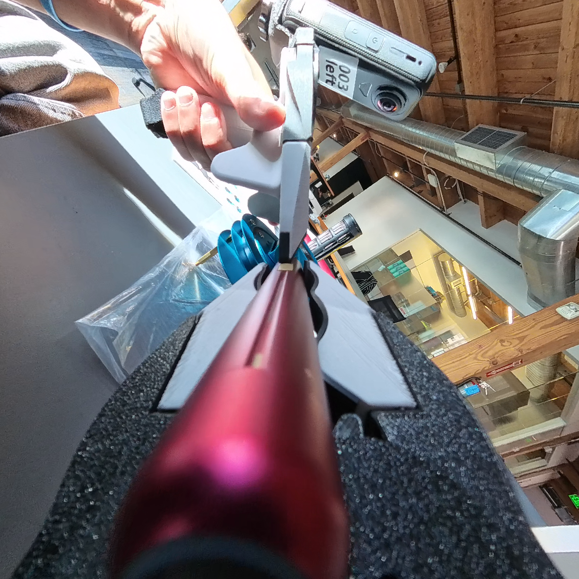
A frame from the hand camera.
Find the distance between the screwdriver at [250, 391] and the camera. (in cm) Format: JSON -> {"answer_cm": 4.9}
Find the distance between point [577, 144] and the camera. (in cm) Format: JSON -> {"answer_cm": 246.4}
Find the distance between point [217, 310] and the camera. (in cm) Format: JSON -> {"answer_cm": 9.6}
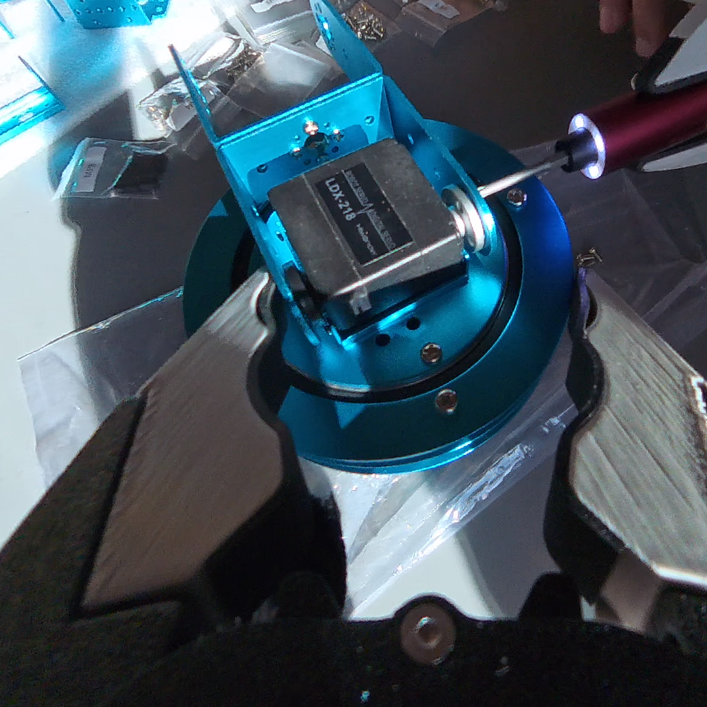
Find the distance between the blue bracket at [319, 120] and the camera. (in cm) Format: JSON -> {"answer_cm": 14.5}
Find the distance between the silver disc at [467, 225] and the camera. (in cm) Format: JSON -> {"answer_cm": 12.3}
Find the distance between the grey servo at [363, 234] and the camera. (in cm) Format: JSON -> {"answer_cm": 12.2}
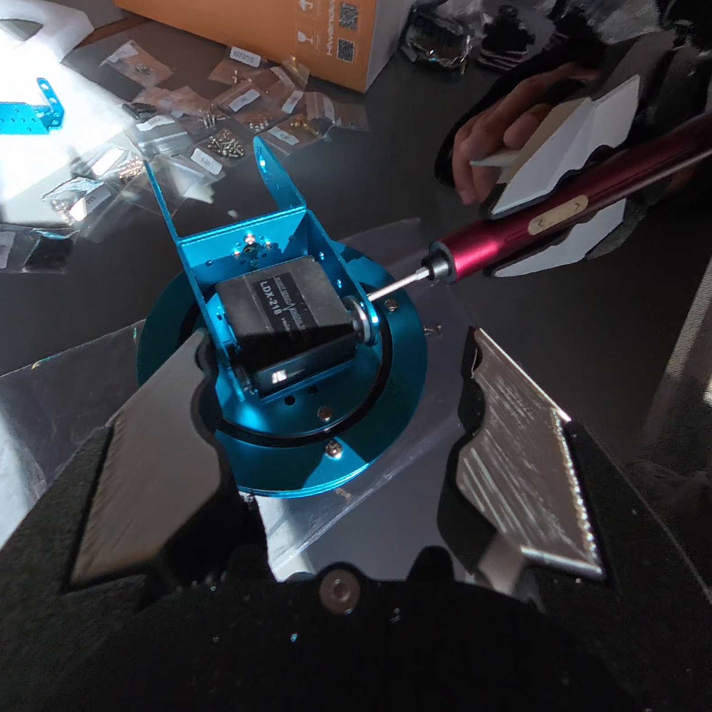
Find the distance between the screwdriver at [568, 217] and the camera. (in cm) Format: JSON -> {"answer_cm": 15.5}
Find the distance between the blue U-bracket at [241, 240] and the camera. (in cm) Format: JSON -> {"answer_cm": 14.9}
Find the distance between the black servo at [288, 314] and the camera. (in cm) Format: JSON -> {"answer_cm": 13.4}
